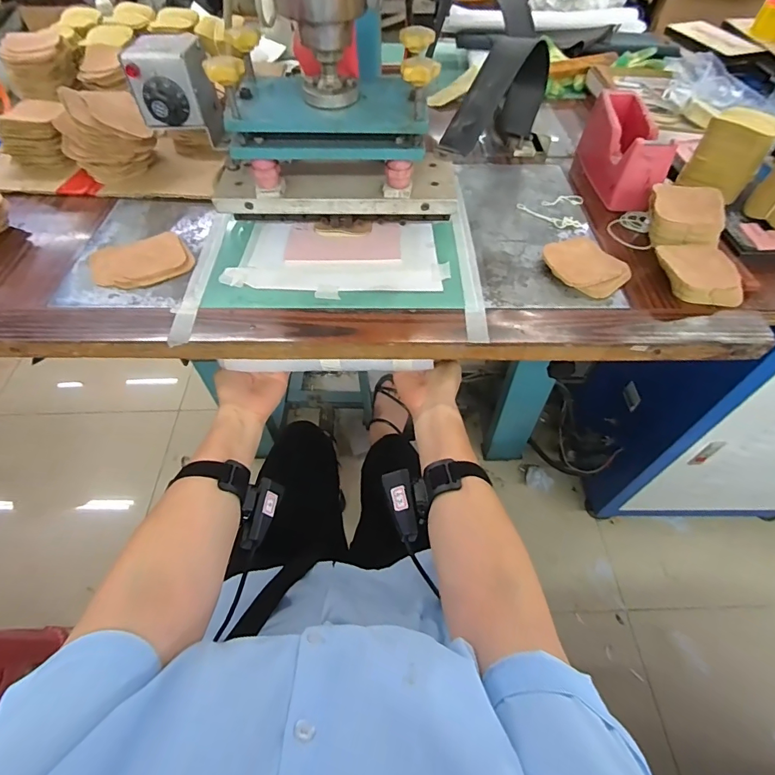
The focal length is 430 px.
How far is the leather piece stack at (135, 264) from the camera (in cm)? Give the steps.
Edge pixels: (92, 278), (191, 251)
True size ≈ 13.4 cm
Apparent size = √((191 − 92)² + (278 − 251)²) = 103 px
Depth = focal length × true size ÷ apparent size = 430 × 13.4 ÷ 103 = 55.9 cm
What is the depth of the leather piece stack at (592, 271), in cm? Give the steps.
Edge pixels: (549, 243), (617, 290)
True size ≈ 10.7 cm
Apparent size = √((617 − 549)² + (290 − 243)²) = 83 px
Depth = focal length × true size ÷ apparent size = 430 × 10.7 ÷ 83 = 55.4 cm
